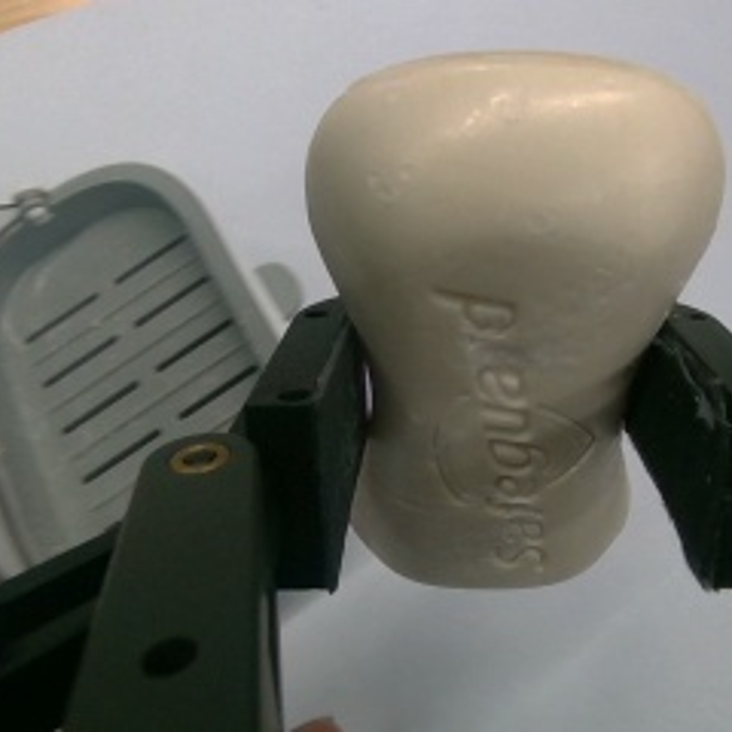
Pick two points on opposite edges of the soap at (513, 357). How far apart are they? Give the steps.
Real size ≈ 7.8 cm
Endpoints: (513, 53), (513, 587)
Size in pixels = 587 − 53 = 534 px
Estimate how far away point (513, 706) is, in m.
0.189
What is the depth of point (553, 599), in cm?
20.2
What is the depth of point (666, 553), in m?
0.211
